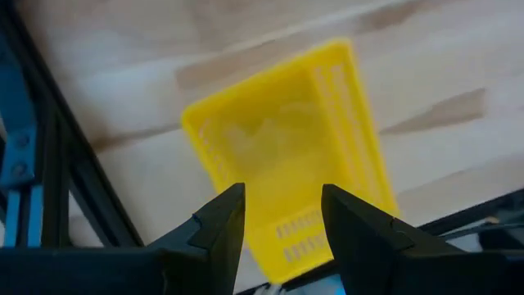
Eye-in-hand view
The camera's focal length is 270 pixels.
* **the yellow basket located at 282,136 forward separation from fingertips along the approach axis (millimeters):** 133
